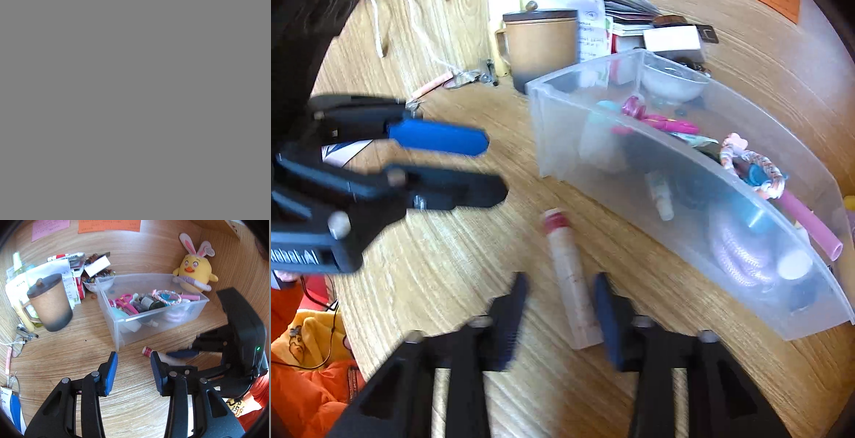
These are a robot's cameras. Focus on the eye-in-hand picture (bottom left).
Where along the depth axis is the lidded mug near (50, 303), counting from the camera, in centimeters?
Approximately 14.6 cm
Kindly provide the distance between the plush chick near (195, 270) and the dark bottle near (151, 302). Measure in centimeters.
Approximately 27.8 cm
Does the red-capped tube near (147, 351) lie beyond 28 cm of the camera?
No
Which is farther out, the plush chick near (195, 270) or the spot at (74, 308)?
The plush chick near (195, 270)
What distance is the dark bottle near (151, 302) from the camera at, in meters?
Approximately 0.205 m
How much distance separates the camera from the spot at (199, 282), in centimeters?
Approximately 29.7 cm
